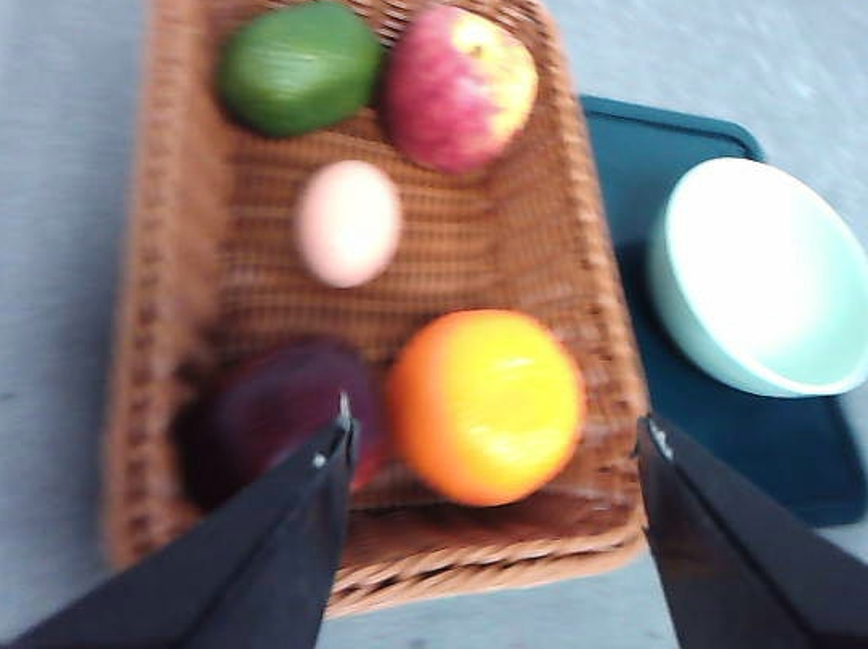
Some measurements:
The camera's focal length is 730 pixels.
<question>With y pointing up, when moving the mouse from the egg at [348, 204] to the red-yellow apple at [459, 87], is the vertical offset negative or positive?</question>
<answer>positive</answer>
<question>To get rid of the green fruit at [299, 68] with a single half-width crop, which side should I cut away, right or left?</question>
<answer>left</answer>
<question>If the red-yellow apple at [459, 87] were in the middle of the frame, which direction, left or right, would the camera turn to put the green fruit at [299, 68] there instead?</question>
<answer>left</answer>
